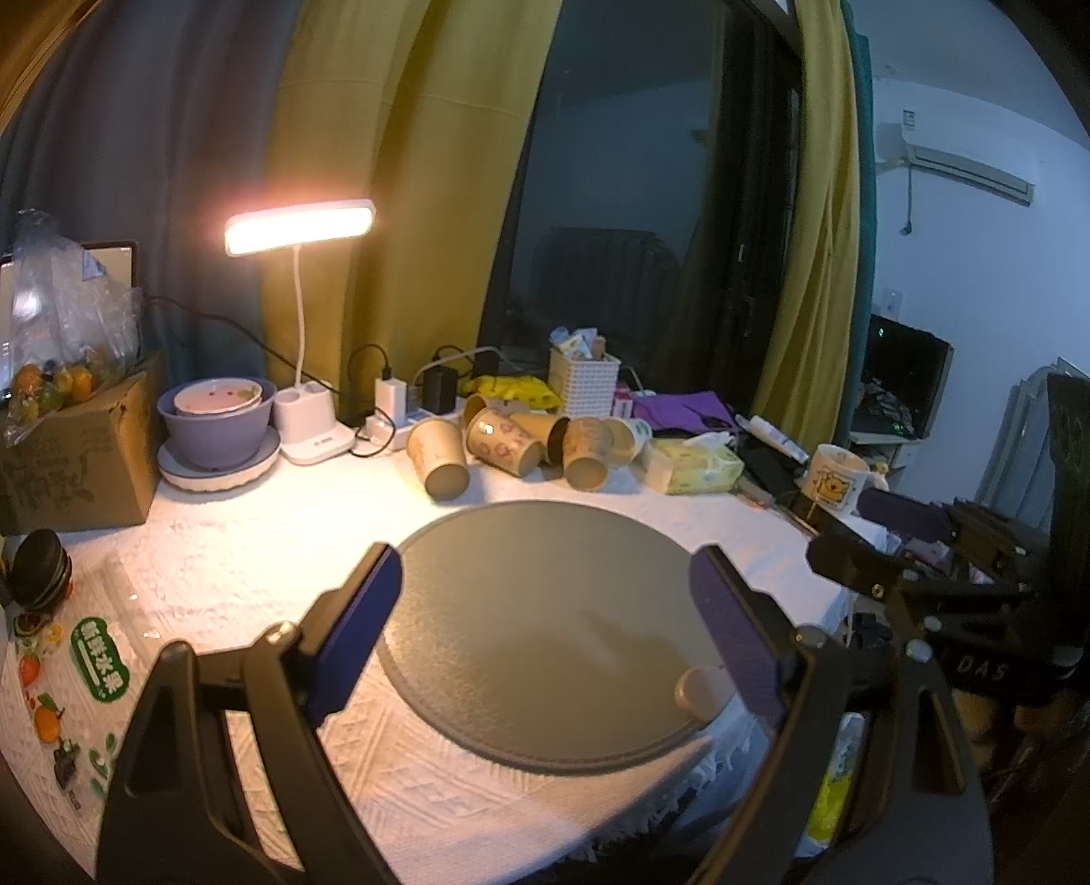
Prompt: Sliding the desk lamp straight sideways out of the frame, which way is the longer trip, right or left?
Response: right

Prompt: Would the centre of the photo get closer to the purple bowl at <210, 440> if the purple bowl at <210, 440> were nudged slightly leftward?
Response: no

